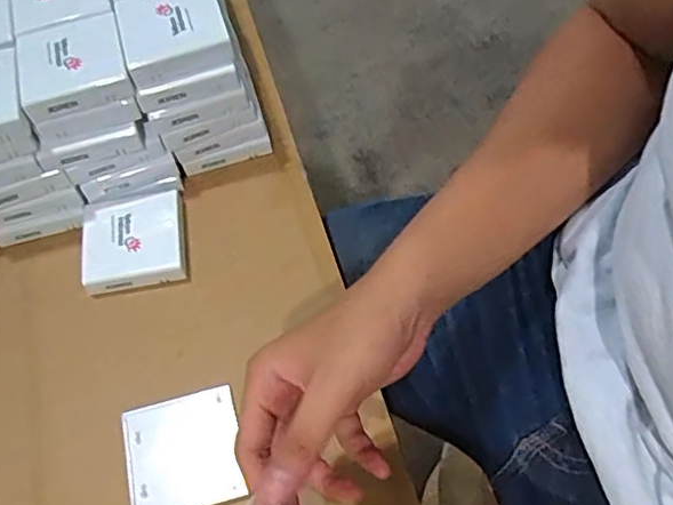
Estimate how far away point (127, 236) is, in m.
0.552
